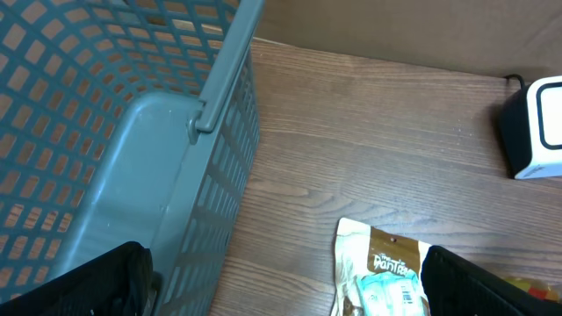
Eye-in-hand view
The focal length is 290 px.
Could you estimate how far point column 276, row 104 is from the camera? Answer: 48.7 centimeters.
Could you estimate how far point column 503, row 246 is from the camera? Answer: 38.7 centimeters.
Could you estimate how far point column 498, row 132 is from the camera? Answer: 43.8 centimeters.
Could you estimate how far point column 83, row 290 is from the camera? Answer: 6.7 centimeters.
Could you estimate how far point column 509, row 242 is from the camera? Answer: 38.8 centimeters.
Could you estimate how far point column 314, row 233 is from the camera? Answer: 41.4 centimeters.
